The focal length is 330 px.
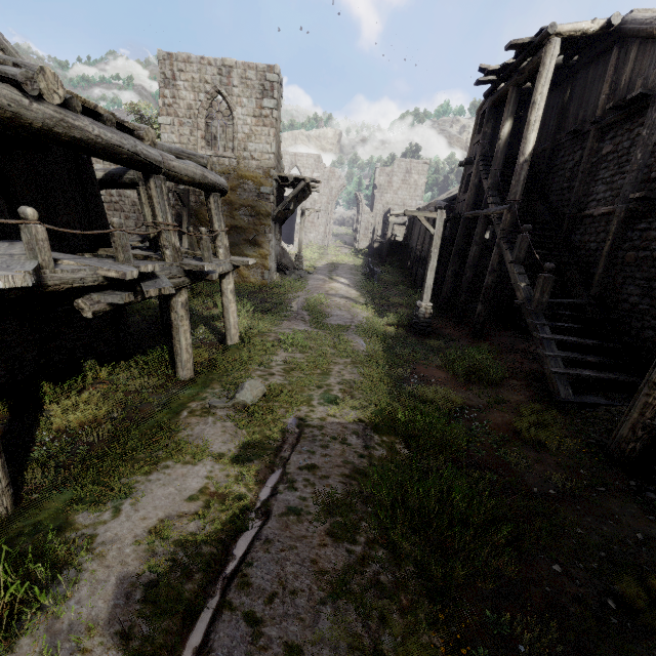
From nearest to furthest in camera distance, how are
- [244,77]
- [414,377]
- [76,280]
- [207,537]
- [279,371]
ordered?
1. [207,537]
2. [76,280]
3. [279,371]
4. [414,377]
5. [244,77]

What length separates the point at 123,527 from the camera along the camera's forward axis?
3.72 m

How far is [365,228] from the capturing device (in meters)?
41.9

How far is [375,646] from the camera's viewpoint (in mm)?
2854

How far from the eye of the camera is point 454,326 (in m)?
14.9

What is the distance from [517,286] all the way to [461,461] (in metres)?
7.18

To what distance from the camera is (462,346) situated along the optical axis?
12320mm

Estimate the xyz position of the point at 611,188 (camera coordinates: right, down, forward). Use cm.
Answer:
(874, -432, 1012)

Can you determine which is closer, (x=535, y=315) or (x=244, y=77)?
(x=535, y=315)

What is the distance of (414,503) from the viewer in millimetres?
4176

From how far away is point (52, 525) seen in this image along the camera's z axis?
375 cm

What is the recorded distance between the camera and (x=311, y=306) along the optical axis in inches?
603

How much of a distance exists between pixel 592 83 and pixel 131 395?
17.5 metres

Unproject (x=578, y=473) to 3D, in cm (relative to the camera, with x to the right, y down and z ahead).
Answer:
(432, 250, 565)

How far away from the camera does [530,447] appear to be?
6281 millimetres

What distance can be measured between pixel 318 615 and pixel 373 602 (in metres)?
0.54

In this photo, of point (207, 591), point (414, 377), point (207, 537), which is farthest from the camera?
point (414, 377)

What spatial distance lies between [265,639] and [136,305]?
45.3 ft

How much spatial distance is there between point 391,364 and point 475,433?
3042 millimetres

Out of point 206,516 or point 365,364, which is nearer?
point 206,516

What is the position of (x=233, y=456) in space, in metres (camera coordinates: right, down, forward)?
(-1.47, 1.99, 5.08)

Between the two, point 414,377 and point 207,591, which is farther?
point 414,377

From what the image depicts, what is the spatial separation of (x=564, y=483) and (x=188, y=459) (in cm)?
602
